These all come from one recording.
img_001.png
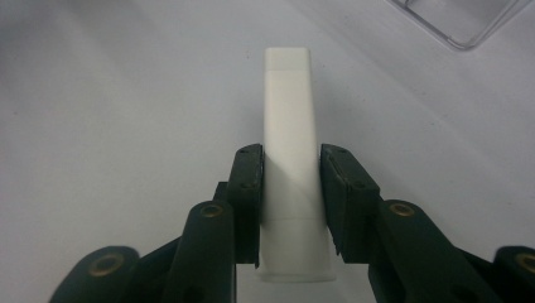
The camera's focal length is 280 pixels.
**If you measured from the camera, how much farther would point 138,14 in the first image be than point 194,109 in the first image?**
2.9 centimeters

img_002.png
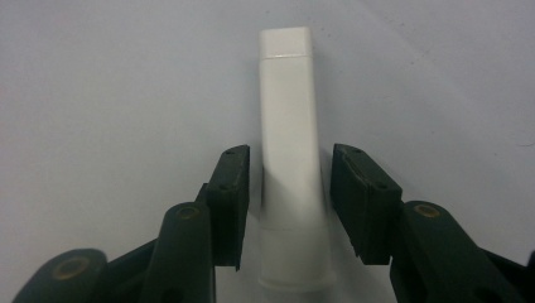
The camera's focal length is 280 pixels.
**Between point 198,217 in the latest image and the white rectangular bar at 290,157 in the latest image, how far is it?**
3.1 centimeters

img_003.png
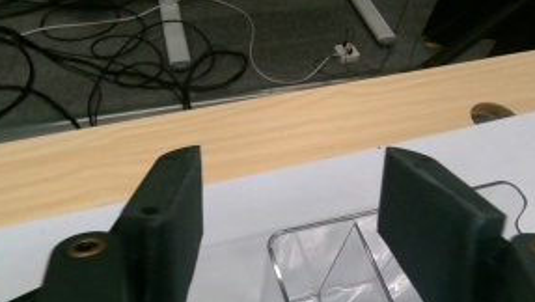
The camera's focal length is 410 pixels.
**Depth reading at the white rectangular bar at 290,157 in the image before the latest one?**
8.1 centimeters

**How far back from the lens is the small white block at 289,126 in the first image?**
8.4 centimeters

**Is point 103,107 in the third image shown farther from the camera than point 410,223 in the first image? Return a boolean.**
true

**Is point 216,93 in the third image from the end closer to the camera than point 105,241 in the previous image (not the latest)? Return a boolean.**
false

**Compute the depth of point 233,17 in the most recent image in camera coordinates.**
153.5 centimeters

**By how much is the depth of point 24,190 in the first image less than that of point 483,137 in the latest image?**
18.0 centimeters

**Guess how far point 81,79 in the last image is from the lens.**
129.6 centimeters

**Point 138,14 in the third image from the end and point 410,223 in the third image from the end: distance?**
21.8 centimeters

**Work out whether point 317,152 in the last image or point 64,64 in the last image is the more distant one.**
point 64,64 in the last image

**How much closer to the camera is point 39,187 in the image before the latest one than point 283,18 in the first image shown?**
5.0 centimeters

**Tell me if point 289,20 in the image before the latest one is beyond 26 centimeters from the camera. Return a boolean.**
false

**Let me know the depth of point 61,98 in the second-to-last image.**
12.5 centimeters

